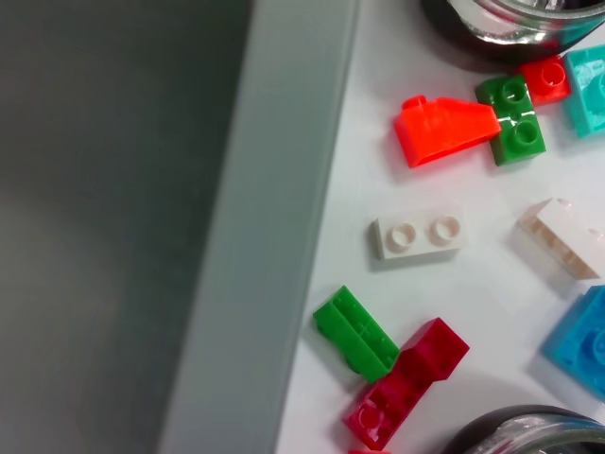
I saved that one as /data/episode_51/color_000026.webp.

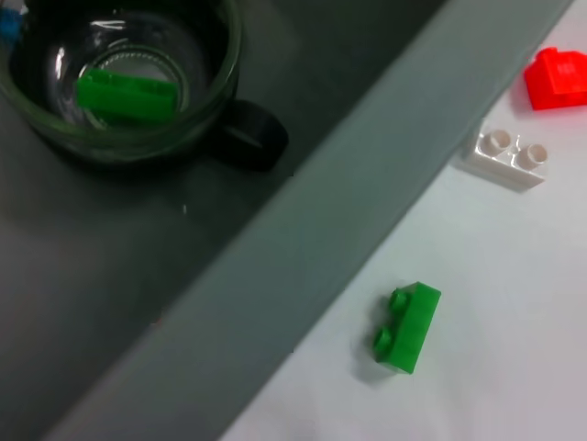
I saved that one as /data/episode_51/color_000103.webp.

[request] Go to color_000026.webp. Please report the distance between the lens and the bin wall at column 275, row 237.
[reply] Approximately 5.7 cm.
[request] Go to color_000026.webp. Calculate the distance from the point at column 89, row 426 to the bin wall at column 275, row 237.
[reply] Approximately 17.4 cm.
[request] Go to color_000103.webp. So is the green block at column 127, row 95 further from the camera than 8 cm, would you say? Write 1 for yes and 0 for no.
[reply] 1
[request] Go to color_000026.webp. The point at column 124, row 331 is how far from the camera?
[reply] Approximately 20.6 cm.
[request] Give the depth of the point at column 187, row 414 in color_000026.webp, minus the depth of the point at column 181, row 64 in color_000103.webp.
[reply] -15.8 cm.
